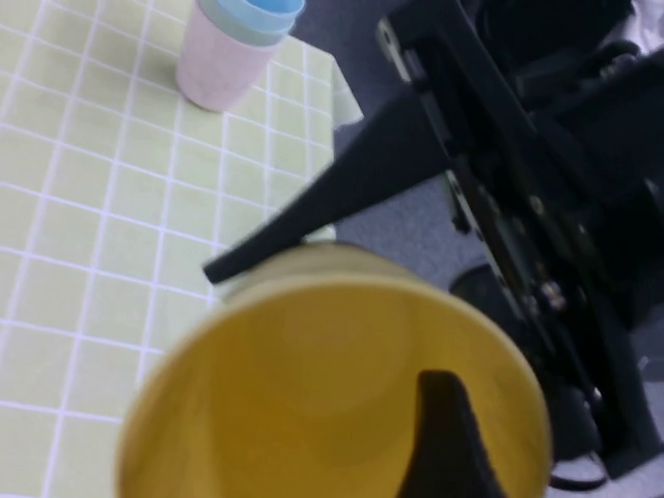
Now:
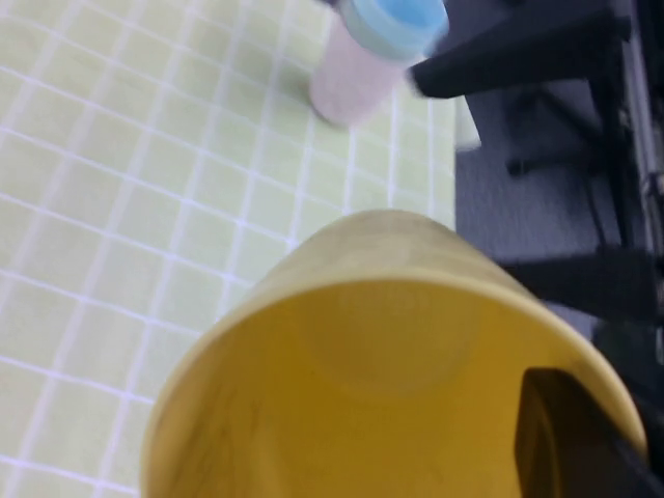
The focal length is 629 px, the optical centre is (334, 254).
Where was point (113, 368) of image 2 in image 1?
out of view
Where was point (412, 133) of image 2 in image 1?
[288, 114]
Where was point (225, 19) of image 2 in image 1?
[82, 6]
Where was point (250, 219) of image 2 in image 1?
[115, 209]
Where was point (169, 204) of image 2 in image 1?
[24, 200]
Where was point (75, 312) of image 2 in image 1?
out of view
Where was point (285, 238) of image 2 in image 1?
[155, 226]
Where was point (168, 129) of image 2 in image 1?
[21, 122]
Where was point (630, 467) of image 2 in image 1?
on the gripper
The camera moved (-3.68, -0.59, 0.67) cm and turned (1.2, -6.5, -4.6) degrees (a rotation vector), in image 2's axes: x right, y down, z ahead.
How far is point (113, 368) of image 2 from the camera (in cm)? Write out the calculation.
Same point in image 1: out of view, so can't triangulate
Depth by eye ≈ 32.7 cm
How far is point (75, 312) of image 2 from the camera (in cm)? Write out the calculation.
Same point in image 1: out of view, so can't triangulate
Depth by eye ≈ 33.4 cm
